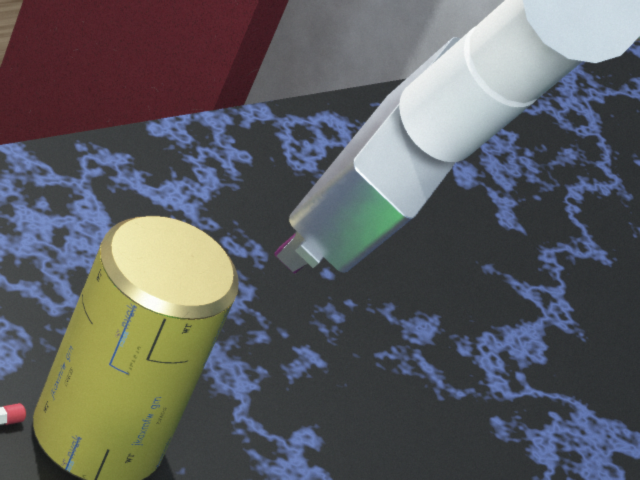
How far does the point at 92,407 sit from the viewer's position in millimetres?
1132

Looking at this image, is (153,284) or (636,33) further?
(153,284)

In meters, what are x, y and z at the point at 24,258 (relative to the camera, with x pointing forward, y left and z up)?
(1.266, 0.153, -0.010)

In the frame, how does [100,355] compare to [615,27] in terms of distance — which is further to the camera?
[100,355]

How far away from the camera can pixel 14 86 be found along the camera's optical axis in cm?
247.0

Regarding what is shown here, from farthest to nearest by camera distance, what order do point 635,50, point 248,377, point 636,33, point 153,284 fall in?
point 635,50
point 248,377
point 153,284
point 636,33

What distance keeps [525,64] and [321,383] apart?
30.7 centimetres

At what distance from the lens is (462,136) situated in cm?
106.0

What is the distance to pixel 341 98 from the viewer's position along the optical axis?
4.823 ft

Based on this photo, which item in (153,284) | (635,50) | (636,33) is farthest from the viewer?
(635,50)

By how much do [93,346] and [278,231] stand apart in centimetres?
25.8

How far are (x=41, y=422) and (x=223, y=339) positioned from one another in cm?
14.2

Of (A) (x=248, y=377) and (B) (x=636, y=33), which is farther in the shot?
(A) (x=248, y=377)

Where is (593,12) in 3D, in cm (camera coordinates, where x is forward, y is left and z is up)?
(97.6, -10.9, 9.1)

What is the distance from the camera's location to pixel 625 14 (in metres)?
0.969

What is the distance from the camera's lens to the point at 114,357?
111.1 cm

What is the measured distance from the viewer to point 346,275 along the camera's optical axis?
134.8cm

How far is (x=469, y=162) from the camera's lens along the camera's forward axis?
4.815ft

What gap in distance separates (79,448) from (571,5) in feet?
1.093

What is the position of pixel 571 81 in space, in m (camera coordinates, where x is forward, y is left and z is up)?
(1.573, -0.162, 0.102)

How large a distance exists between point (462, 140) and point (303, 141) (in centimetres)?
36.9

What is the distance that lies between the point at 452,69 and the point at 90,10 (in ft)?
4.378

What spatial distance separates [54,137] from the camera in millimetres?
1347
